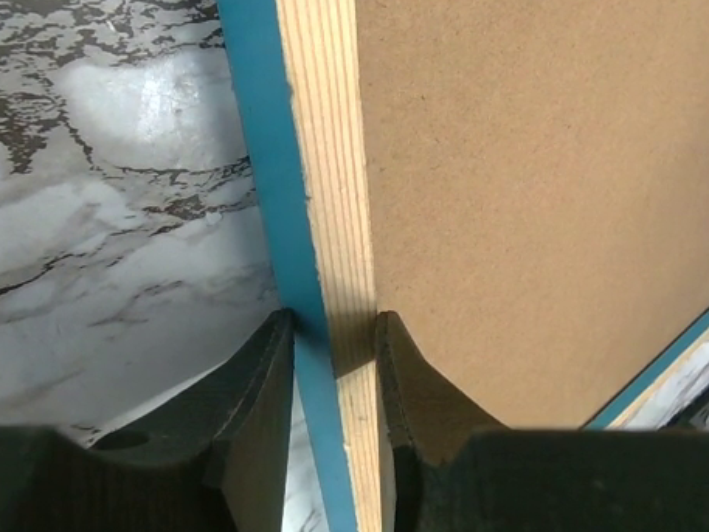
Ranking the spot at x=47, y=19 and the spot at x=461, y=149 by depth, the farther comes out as the spot at x=461, y=149.
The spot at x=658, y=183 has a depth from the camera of 25.7 cm.
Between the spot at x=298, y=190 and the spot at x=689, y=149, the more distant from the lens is the spot at x=689, y=149.
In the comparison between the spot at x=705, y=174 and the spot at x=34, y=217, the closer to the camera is the spot at x=34, y=217.
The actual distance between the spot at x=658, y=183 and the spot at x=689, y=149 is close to 2.4 cm.
